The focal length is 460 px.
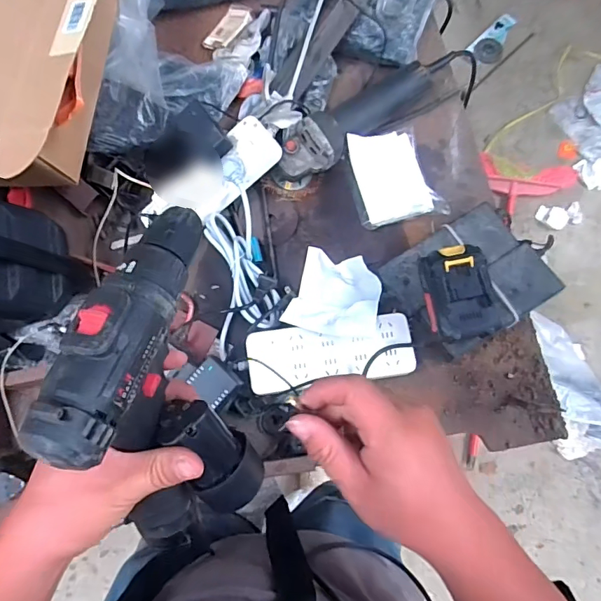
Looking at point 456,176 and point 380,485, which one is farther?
point 456,176

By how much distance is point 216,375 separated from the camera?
1.908 feet

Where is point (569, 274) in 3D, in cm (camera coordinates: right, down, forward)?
(79.1, -7.7, 135.2)

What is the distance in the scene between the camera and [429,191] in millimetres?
692

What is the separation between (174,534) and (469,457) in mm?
1132

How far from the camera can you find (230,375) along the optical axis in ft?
1.929

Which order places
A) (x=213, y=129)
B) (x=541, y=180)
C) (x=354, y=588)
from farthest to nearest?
(x=541, y=180), (x=213, y=129), (x=354, y=588)

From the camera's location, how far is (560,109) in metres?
1.398

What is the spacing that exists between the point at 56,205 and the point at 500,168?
1193 millimetres

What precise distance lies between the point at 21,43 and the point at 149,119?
7.23 inches

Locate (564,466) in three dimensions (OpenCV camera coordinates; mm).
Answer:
(730, 459, 1275)

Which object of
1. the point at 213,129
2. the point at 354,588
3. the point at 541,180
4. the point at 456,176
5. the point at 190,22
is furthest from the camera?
the point at 541,180

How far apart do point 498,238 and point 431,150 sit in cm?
18.6

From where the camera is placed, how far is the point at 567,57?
1439 millimetres

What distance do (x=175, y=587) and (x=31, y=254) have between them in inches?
16.10

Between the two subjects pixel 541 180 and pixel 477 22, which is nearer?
pixel 541 180

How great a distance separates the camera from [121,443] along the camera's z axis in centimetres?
28.1

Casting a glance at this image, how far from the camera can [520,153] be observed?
138.9 centimetres

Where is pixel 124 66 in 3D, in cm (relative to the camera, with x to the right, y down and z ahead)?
(-27.7, -36.8, 72.4)

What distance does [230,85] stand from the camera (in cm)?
72.9

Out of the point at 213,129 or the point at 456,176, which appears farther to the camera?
the point at 456,176

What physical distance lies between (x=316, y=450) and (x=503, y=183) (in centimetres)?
131.0

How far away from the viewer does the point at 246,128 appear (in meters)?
0.653
